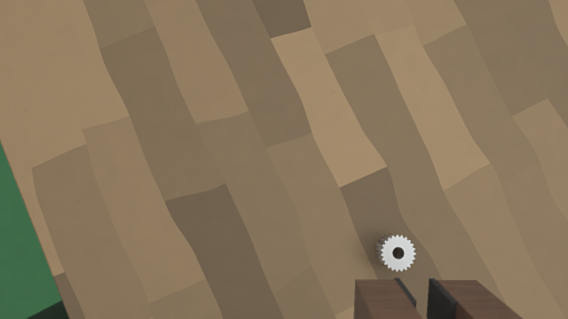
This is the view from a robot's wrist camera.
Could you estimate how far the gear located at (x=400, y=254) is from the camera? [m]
about 0.272 metres
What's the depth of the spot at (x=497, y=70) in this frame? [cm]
about 30.9 centimetres
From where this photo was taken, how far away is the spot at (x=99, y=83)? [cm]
about 27.8 centimetres
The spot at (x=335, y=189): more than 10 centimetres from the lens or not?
yes
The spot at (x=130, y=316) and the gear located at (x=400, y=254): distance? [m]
about 0.219 metres
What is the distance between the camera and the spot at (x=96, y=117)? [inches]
about 10.8 inches
